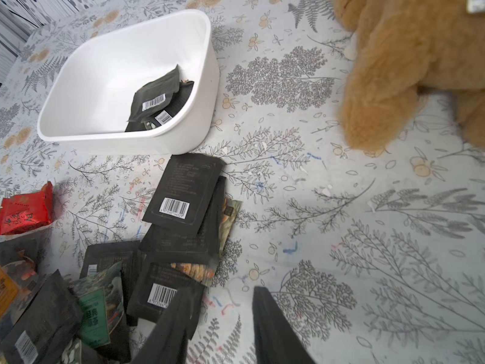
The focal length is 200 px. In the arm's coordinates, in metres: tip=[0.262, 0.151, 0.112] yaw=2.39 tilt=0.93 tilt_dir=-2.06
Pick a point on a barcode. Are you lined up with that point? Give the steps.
Barcode: at (174, 207)
Spot straight below the gripper: (259, 290)
Offset right in the picture ≈ -0.084 m
Offset up in the picture ≈ 0.074 m
Picture right, in the arm's axes = (cos(yaw), sin(yaw)) = (cos(2.39), sin(2.39)) = (-0.731, 0.683)
Picture up, in the arm's axes = (-sin(yaw), cos(yaw)) = (-0.683, -0.731)
Move = offset right × picture right + offset up × picture up = -0.084 × (-0.731, 0.683) + 0.074 × (-0.683, -0.731) = (0.011, -0.111) m
Goal = tip + move = (0.262, 0.151) + (0.011, -0.111) = (0.273, 0.040) m
Length of the move = √(0.011² + (-0.111)²) = 0.112 m
Lined up (within 0.02 m)? 0.112 ≥ 0.02, so no
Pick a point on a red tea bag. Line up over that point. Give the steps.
Red tea bag: at (25, 214)
Spot straight below the gripper: (259, 290)
Offset right in the picture ≈ -0.314 m
Offset up in the picture ≈ 0.083 m
Picture right, in the arm's axes = (cos(yaw), sin(yaw)) = (cos(2.39), sin(2.39)) = (-0.731, 0.683)
Picture up, in the arm's axes = (-sin(yaw), cos(yaw)) = (-0.683, -0.731)
Move = offset right × picture right + offset up × picture up = -0.314 × (-0.731, 0.683) + 0.083 × (-0.683, -0.731) = (0.173, -0.275) m
Goal = tip + move = (0.262, 0.151) + (0.173, -0.275) = (0.435, -0.124) m
Length of the move = √(0.173² + (-0.275)²) = 0.325 m
Already lined up (within 0.02 m)? 0.325 ≥ 0.02, so no
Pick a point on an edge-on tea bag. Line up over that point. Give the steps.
Edge-on tea bag: at (152, 97)
Spot straight below the gripper: (259, 290)
Offset right in the picture ≈ -0.130 m
Offset up in the picture ≈ 0.224 m
Picture right, in the arm's axes = (cos(yaw), sin(yaw)) = (cos(2.39), sin(2.39)) = (-0.731, 0.683)
Picture up, in the arm's axes = (-sin(yaw), cos(yaw)) = (-0.683, -0.731)
Move = offset right × picture right + offset up × picture up = -0.130 × (-0.731, 0.683) + 0.224 × (-0.683, -0.731) = (-0.058, -0.253) m
Goal = tip + move = (0.262, 0.151) + (-0.058, -0.253) = (0.204, -0.102) m
Length of the move = √((-0.058)² + (-0.253)²) = 0.260 m
Already lined up (within 0.02 m)? 0.260 ≥ 0.02, so no
